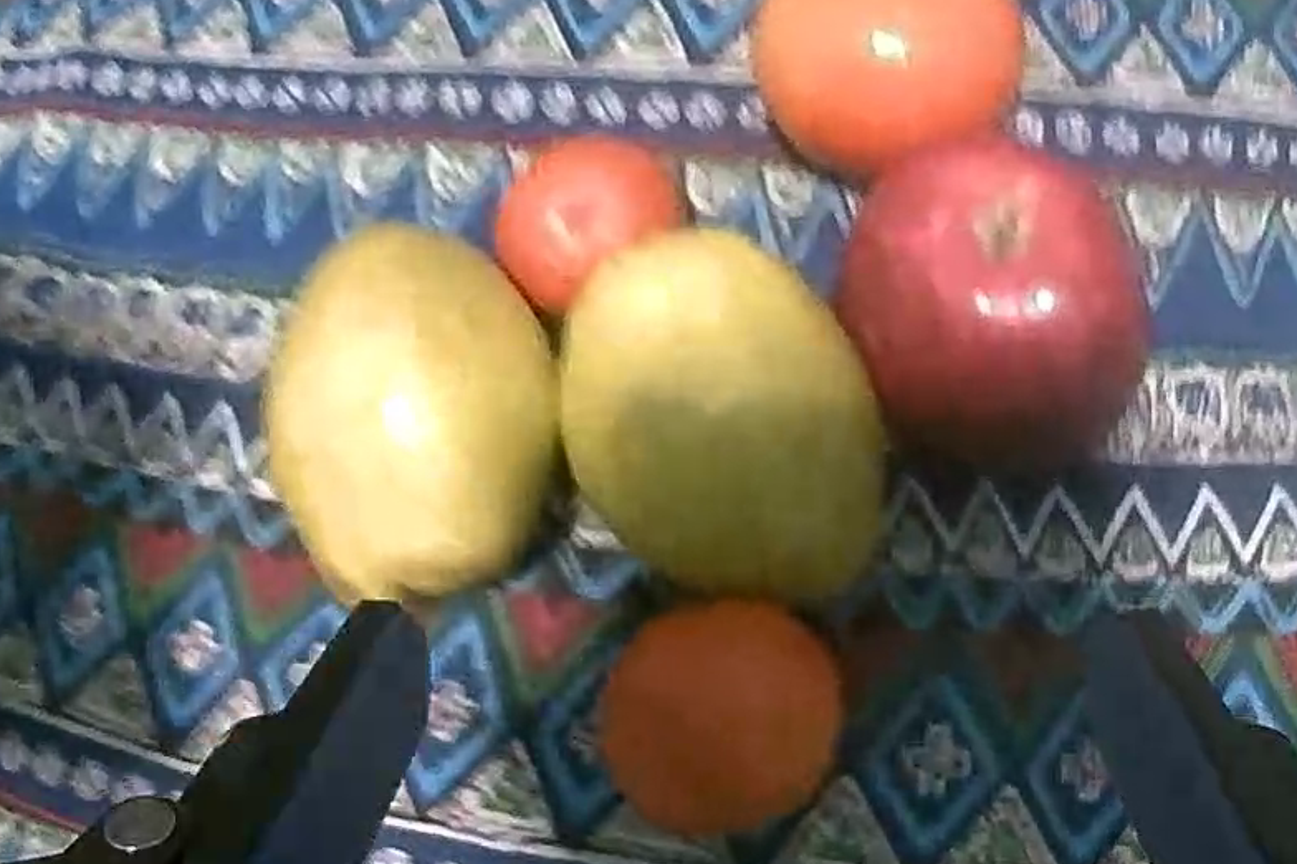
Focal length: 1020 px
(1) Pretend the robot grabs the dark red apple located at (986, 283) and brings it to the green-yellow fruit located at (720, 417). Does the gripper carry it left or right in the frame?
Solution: Left
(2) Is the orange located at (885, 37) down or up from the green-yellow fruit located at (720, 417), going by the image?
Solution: Up
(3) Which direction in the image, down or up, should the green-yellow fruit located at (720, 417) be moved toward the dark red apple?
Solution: Up
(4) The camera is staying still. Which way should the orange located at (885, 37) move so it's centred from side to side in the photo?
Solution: Left
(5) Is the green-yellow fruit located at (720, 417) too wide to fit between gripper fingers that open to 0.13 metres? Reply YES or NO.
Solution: NO
